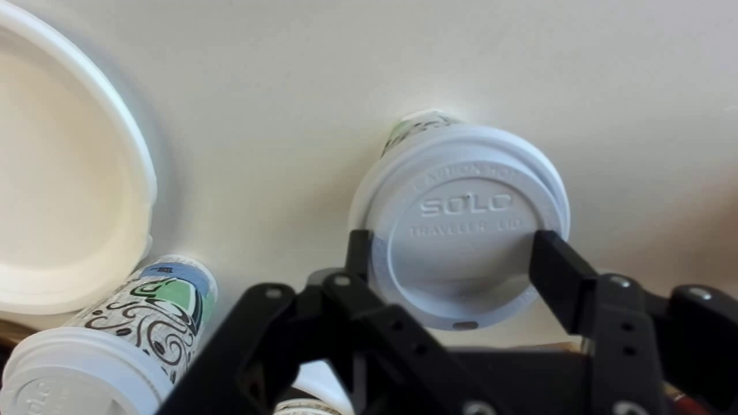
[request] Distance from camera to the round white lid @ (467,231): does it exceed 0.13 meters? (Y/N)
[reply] Y
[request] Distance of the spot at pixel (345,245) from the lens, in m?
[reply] 0.320
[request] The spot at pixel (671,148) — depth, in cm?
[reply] 28.5
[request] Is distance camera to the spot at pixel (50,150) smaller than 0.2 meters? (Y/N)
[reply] N
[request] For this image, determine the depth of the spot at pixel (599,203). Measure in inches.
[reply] 11.9
